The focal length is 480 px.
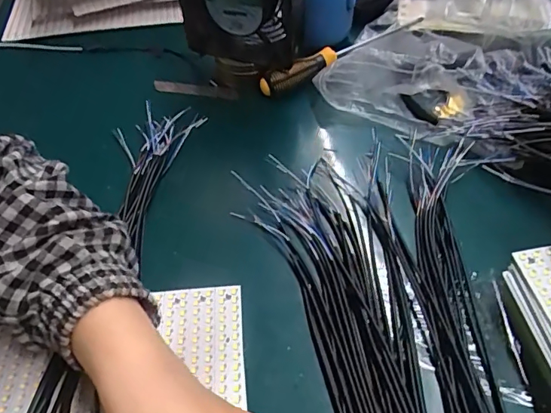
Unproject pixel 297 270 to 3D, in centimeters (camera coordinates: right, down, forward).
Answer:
(1.7, 4.9, 36.5)

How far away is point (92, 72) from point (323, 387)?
1.512ft

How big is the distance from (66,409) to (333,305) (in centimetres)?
18.4

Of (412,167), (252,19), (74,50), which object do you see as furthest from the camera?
(74,50)

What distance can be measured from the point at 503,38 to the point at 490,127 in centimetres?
12.0

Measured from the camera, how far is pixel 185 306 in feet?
1.104

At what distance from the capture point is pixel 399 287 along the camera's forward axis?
1.153 ft

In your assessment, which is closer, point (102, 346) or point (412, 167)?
point (102, 346)

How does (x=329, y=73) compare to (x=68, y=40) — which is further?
(x=68, y=40)

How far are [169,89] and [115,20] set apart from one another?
0.495 ft

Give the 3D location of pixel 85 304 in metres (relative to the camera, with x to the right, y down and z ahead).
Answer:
(-0.098, 0.051, 0.247)

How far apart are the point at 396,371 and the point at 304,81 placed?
0.313 m

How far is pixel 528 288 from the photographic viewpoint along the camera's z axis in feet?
1.007

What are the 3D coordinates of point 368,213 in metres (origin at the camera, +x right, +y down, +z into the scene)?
(0.078, 0.006, 0.399)

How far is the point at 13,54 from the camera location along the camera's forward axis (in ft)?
1.937

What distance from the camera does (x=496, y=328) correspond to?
0.318 m

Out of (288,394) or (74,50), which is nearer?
(288,394)

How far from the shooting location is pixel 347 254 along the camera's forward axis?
37.7 centimetres

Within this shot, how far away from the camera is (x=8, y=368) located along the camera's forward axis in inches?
12.27

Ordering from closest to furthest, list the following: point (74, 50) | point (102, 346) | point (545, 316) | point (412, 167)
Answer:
point (102, 346)
point (545, 316)
point (412, 167)
point (74, 50)

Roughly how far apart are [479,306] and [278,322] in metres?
0.140

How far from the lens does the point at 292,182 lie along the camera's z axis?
42.5 cm

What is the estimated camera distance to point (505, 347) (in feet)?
1.019
